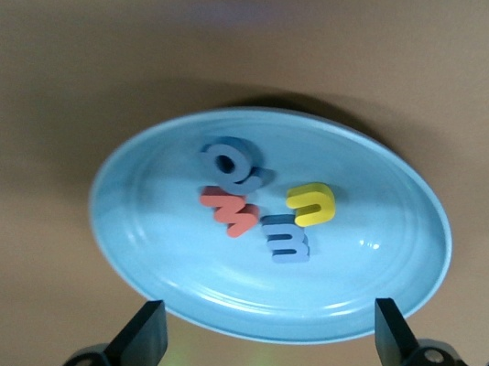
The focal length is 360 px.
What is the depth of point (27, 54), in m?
0.158
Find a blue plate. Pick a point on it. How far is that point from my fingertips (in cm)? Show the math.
Where the fingertips would meet: at (271, 304), depth: about 16.4 cm
Blue plate: at (385, 244), depth: about 20.8 cm
Forward = object depth - fingertip depth = 20.8 - 16.4 = 4.4 cm
Right of the fingertips: about 6.4 cm
Down from the fingertips: about -1.9 cm
Distance = sqrt(forward^2 + right^2 + down^2) = sqrt(4.4^2 + 6.4^2 + (-1.9)^2) = 8.0 cm
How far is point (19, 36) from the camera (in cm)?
15.3
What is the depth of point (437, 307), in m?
0.257
